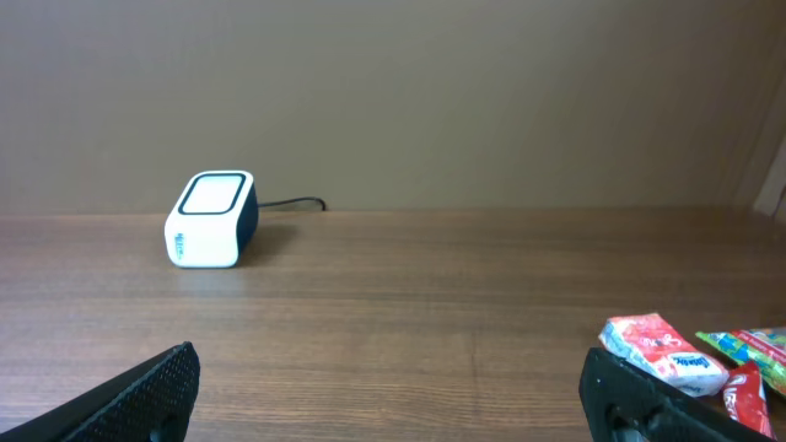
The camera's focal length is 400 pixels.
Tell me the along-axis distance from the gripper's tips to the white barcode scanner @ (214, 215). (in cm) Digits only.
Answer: 36.9
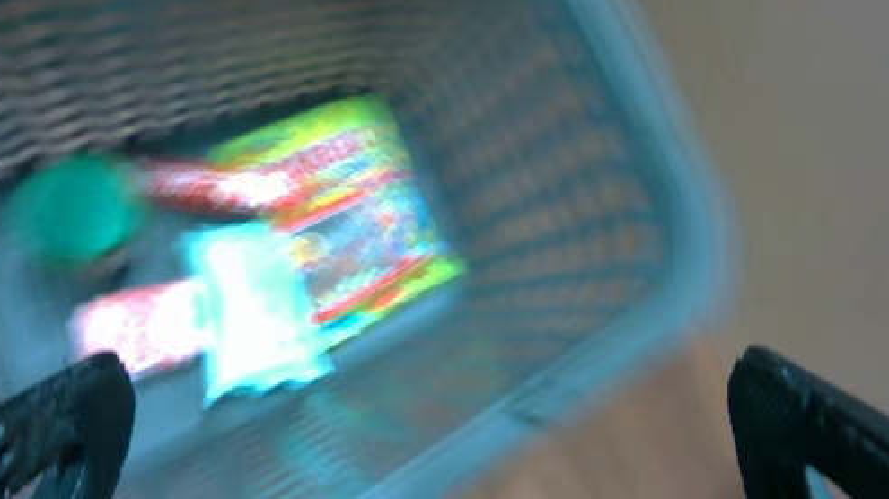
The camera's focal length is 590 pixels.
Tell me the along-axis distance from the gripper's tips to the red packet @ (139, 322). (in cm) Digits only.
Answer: 25.3
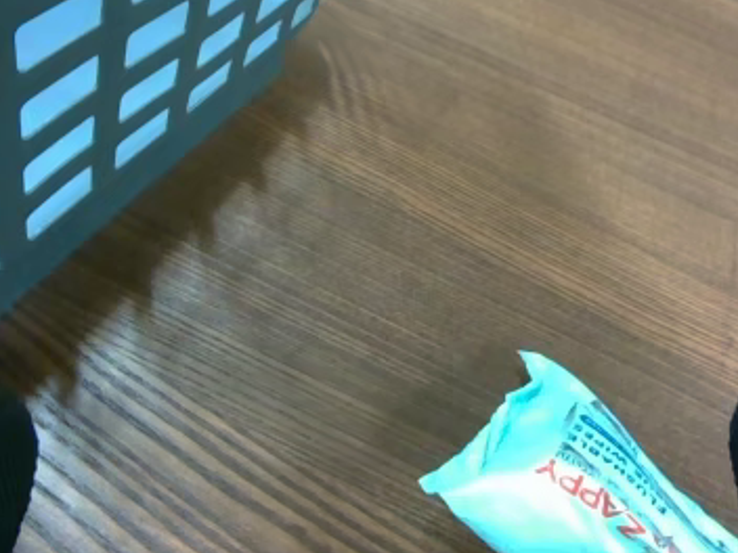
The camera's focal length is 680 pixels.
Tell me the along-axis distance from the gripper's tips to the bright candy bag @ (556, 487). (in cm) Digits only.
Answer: 6.0
